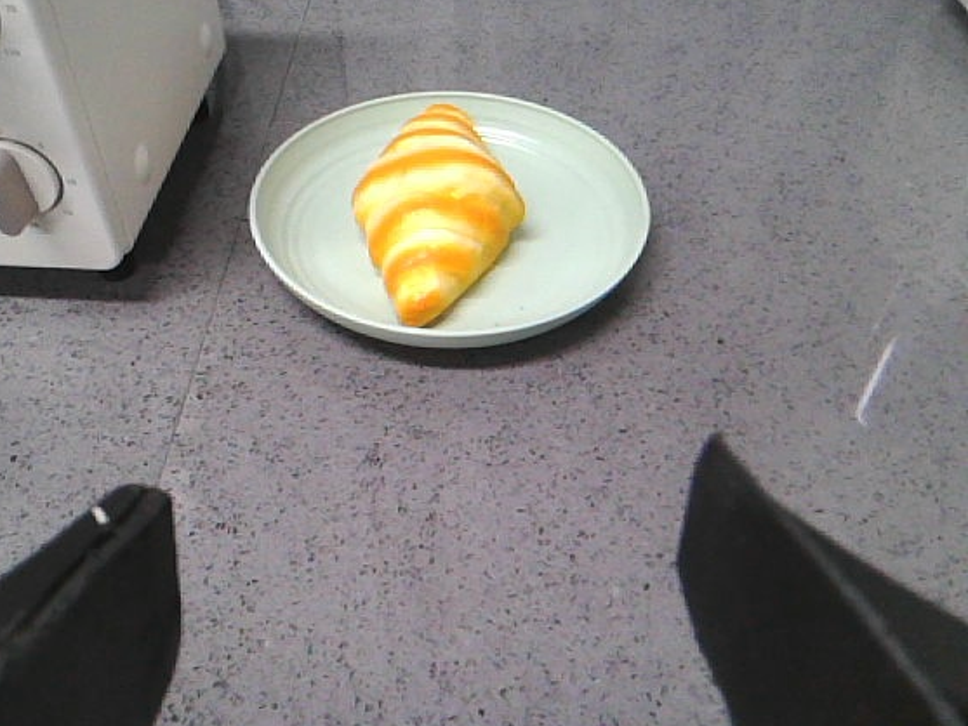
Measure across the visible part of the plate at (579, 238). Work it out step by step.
Physical size ≈ 19.3 cm
Opposite edges: (249, 220), (649, 220)
Size in the image = 649 - 249 = 400 px
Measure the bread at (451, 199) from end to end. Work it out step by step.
Physical size ≈ 7.5 cm
Opposite edges: (370, 254), (502, 166)
Size in the image = √((502 - 370)² + (254 - 166)²) = 159 px
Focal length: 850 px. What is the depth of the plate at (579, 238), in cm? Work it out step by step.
Depth = focal length · physical size / size in the image = 850 · 19.3 / 400 = 41.0 cm
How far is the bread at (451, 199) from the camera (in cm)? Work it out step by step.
Depth = focal length · physical size / size in the image = 850 · 7.5 / 159 = 40.1 cm
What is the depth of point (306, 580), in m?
0.309
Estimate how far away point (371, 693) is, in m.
0.281
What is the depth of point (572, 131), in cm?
47.1
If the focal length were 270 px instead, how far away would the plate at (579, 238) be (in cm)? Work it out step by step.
Depth = focal length · physical size / size in the image = 270 · 19.3 / 400 = 13.0 cm
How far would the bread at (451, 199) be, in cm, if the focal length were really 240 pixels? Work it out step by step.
Depth = focal length · physical size / size in the image = 240 · 7.5 / 159 = 11.3 cm
